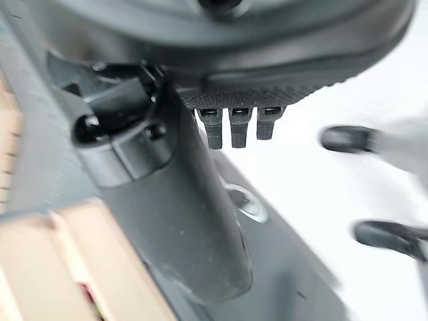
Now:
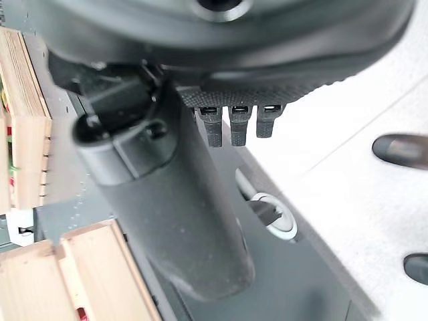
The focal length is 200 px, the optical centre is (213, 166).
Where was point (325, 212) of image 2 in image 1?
[289, 198]
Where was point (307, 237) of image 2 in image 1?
[276, 222]
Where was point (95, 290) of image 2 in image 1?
[89, 258]
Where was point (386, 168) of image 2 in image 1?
[333, 156]
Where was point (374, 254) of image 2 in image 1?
[330, 229]
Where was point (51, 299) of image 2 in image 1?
[47, 265]
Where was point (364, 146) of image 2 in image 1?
[315, 139]
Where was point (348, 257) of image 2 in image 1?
[310, 235]
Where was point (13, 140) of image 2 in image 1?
out of view
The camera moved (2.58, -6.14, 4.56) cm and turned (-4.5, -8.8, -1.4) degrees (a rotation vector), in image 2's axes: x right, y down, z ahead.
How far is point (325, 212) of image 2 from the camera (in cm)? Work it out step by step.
In image 1: (289, 198)
Lens distortion: small
With the camera's turn undone = (289, 198) rotated by (4.5, 8.8, 1.4) degrees = (325, 186)
Disparity in y = 186 - 212 = -26 px
Pixels from centre = 186 - 166 = 20 px
Depth = (focal length * move down - pixels from centre * move ahead) / disparity = (200 * (-6.14) - 20 * 4.56) / (-26) = (-1228 - 91.2) / (-26) = -1319.2 / (-26) = 50.7 cm
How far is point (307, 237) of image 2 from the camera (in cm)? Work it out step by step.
In image 1: (276, 222)
Lens distortion: small
With the camera's turn undone = (276, 222) rotated by (4.5, 8.8, 1.4) degrees = (309, 210)
Disparity in y = 210 - 237 = -27 px
Pixels from centre = 210 - 166 = 44 px
Depth = (focal length * move down - pixels from centre * move ahead) / disparity = (200 * (-6.14) - 44 * 4.56) / (-27) = (-1228 - 200.64) / (-27) = -1428.64 / (-27) = 52.9 cm
